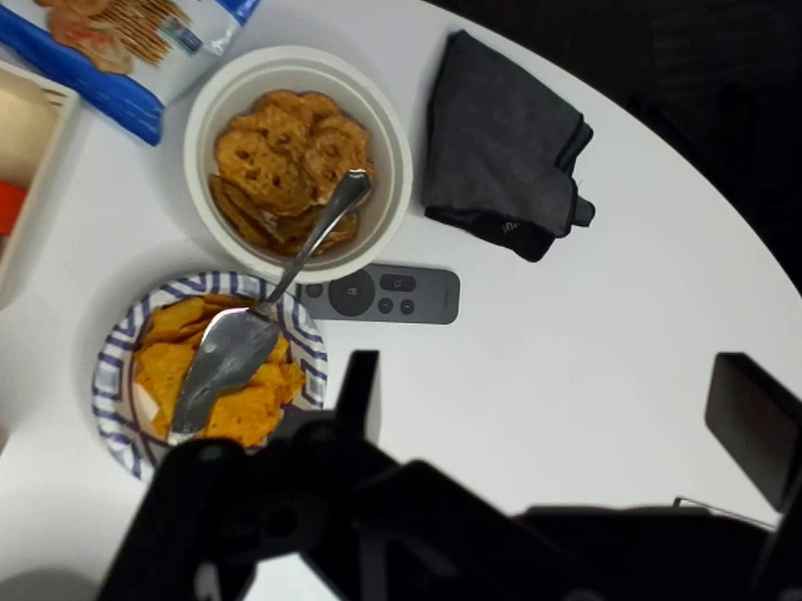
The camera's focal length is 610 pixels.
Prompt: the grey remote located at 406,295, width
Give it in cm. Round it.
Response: 5 centimeters

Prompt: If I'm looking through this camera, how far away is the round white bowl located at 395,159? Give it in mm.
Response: 442 millimeters

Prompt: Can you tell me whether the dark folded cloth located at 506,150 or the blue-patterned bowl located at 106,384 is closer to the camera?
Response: the blue-patterned bowl

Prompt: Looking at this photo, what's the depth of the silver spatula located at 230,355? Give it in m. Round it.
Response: 0.42 meters

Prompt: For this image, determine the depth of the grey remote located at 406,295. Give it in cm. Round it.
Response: 50 centimeters

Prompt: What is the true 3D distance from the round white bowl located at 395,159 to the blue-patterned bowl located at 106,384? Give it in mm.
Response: 242 millimeters

